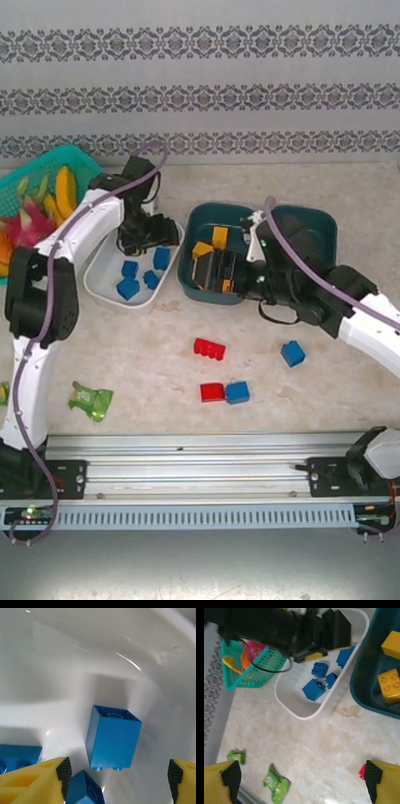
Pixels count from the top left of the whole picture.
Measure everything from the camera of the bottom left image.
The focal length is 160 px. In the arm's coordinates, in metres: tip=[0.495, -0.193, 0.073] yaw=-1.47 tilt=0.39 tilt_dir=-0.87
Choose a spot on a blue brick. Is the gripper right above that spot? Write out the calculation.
Blue brick: pixel (113, 738)
Where the gripper would land: (109, 748)
Error right in the image ≈ 0.003 m
Error up in the image ≈ 0.007 m
Image right, in the arm's axes = (cos(yaw), sin(yaw)) = (cos(-1.47), sin(-1.47)) = (0.101, -0.995)
Image up, in the arm's axes = (-sin(yaw), cos(yaw)) = (0.995, 0.101)
Move = error right × image right + error up × image up = 0.003 × (0.101, -0.995) + 0.007 × (0.995, 0.101) = (0.007, -0.002) m
Goal = tip + move = (0.495, -0.193) + (0.007, -0.002) = (0.502, -0.195) m
Length of the move = √(0.007² + (-0.002)²) = 0.007 m
Lined up (within 0.02 m)? 0.007 < 0.02, so yes
